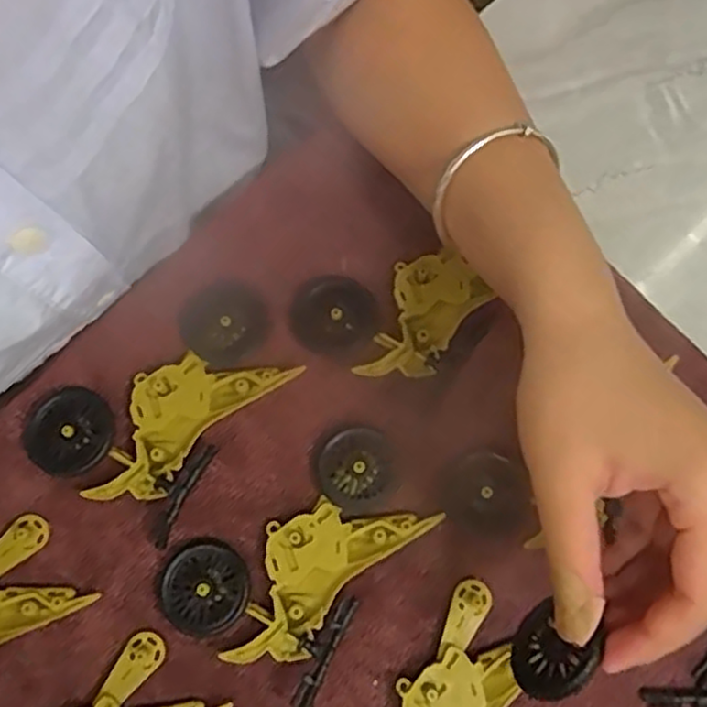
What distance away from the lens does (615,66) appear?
37.4 cm

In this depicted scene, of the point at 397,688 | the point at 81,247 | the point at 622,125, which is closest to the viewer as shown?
the point at 81,247

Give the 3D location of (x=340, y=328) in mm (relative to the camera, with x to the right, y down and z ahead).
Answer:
(-6, -12, 331)

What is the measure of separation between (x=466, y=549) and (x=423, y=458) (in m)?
0.044

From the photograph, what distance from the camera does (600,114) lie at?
369mm

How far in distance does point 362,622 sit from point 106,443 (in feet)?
0.453

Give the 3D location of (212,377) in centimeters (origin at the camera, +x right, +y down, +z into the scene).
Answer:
(-6.4, 1.1, 32.4)

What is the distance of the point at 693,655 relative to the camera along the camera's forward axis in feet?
1.018

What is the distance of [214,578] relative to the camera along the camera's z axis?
1.016 ft

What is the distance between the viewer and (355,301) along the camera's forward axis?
0.334 m

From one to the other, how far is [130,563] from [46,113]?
0.630 ft

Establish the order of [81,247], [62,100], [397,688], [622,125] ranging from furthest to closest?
[622,125], [397,688], [81,247], [62,100]

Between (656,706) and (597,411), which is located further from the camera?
(656,706)

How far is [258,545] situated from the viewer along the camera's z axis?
313 millimetres

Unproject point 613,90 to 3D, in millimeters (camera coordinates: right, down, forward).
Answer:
(135, -137, 371)

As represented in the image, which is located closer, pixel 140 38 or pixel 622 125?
pixel 140 38

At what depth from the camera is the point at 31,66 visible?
20.3 centimetres

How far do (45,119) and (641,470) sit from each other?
21.3cm

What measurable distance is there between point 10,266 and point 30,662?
178mm

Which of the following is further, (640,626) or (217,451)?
(217,451)

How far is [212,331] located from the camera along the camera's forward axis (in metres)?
0.330

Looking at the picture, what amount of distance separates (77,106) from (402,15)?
14.8 cm

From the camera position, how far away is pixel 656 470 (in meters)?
0.222
